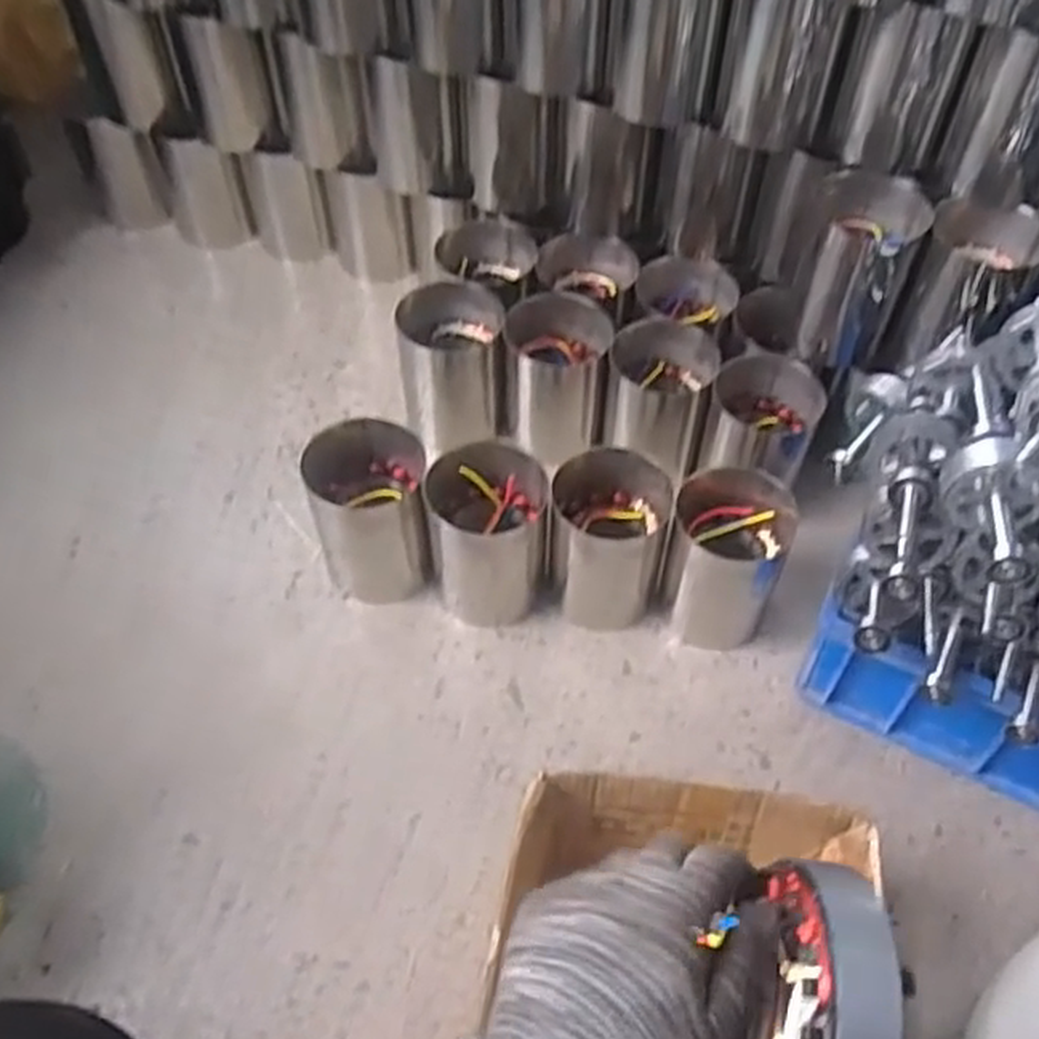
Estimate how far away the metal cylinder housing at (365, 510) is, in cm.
101.4
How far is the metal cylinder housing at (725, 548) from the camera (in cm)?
100.5
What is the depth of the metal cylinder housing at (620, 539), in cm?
102.1
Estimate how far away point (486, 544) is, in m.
0.941
